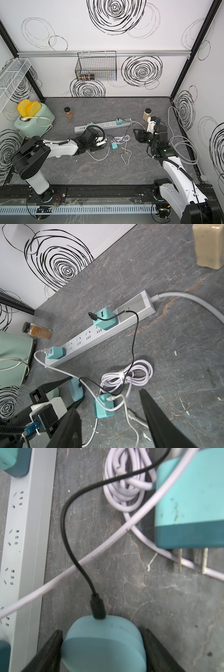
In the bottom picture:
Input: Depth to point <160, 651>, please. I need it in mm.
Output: 71 mm
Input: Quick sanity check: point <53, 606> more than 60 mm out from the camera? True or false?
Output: true
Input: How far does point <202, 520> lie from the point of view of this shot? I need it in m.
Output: 0.068 m
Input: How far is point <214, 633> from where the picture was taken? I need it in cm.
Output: 8.6 cm
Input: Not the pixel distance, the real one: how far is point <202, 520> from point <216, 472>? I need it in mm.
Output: 20 mm
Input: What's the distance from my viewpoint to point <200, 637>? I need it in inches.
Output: 3.5 in
